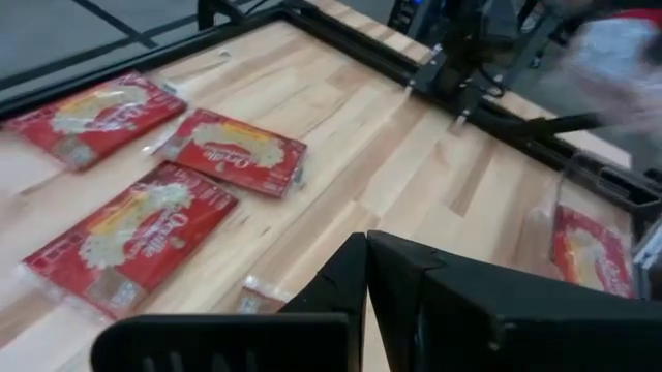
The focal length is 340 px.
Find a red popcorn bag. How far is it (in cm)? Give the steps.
Location: (242, 154)
Edge pixels: (177, 132), (299, 173)
Size in the image = √((299 - 177)² + (173 - 132)²) = 129 px
Physical size ≈ 16.5 cm
Distance = focal length × physical size / size in the image = 340 × 16.5 / 129 = 43.5 cm
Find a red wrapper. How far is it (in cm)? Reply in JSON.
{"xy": [109, 259], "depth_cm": 30.2}
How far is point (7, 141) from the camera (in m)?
0.376
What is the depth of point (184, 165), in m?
0.394
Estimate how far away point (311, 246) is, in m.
0.383
